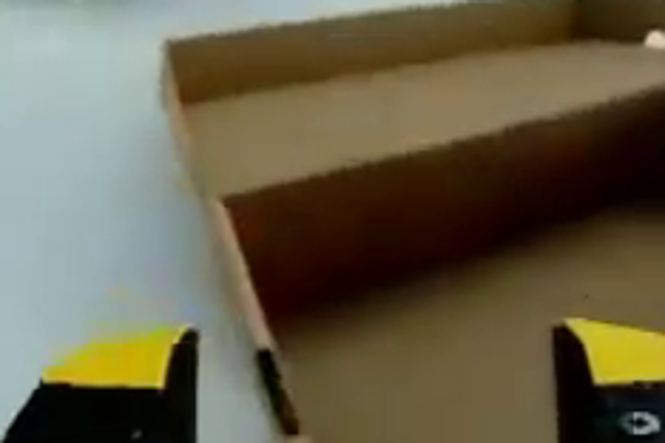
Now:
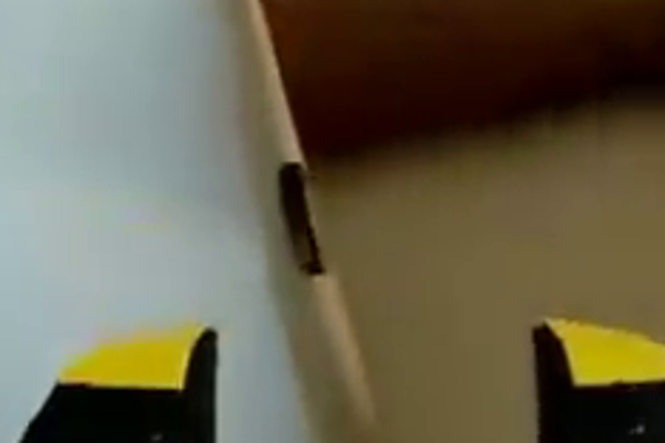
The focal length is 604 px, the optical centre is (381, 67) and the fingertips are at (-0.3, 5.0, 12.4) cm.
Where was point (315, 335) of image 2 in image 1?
out of view
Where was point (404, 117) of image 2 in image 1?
[373, 278]
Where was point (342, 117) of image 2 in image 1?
[314, 278]
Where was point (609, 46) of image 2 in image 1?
[561, 172]
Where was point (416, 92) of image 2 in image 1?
[381, 256]
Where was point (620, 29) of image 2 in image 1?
[569, 155]
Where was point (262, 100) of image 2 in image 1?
[233, 285]
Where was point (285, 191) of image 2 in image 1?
[262, 368]
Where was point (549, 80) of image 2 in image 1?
[508, 212]
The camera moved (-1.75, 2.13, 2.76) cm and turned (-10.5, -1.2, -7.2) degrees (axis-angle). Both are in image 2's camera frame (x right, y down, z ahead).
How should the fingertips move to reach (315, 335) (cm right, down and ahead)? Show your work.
Match in image 1: out of view, so can't triangulate
Estimated depth ≈ 11.9 cm
Right of the camera ≈ -1.4 cm
Down from the camera ≈ 5.7 cm
From the fingertips = (right, down, depth) - fingertips = (-1.4, 5.7, 11.9) - (-0.3, 5.0, 12.4) = (-1.1, 0.7, -0.5) cm
Between the fingers? yes
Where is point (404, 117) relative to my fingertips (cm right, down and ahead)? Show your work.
Match in image 1: (373, 278)
Lens distortion: small
Corrected for the turn = (373, 278) rotated by (10.5, 1.2, 7.2) degrees = (367, 159)
Shift in y = 159 - 117 = 42 px
Pixels from centre = 159 - 67 = 92 px
Depth = (focal length * move down - pixels from centre * move ahead) / shift = (604 * 2.13 - 92 * 2.76) / 42 = (1286.52 - 253.92) / 42 = 1032.6 / 42 = 24.6 cm
Right of the camera = (x - centre x) * depth / focal length = (404 - 381) * 24.6 / 604 = 0.9 cm
Down from the camera = (y - centre y) * depth / focal length = (117 - 67) * 24.6 / 604 = 2.0 cm
From the fingertips = (right, down, depth) - fingertips = (0.9, 2.0, 24.6) - (-0.3, 5.0, 12.4) = (1.2, -3.0, 12.2) cm
Between the fingers? no
